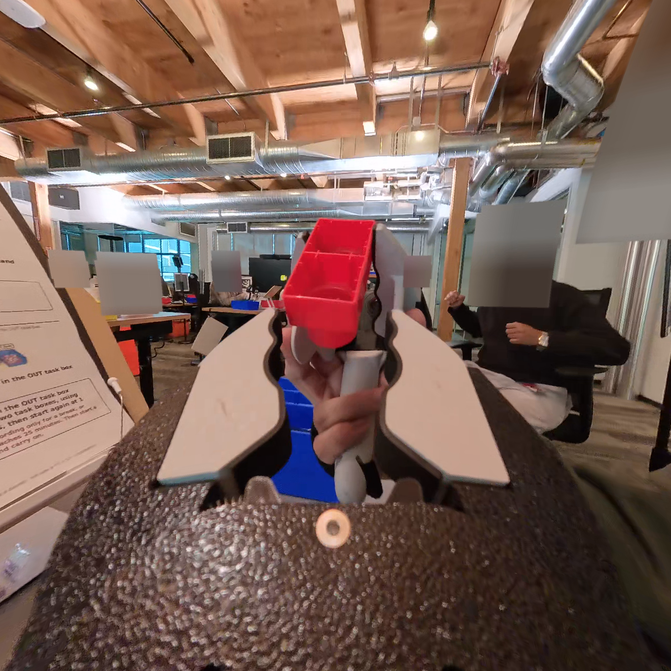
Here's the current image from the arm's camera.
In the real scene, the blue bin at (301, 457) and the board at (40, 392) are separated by twenty-eight centimetres, point to point.
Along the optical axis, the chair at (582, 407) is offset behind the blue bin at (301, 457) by seventy-three centimetres.
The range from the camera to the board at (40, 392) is twenty-seven centimetres.
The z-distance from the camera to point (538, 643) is four centimetres.
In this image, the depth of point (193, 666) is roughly four centimetres.
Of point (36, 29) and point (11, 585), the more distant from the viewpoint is point (36, 29).
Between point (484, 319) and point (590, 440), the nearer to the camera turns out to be point (484, 319).
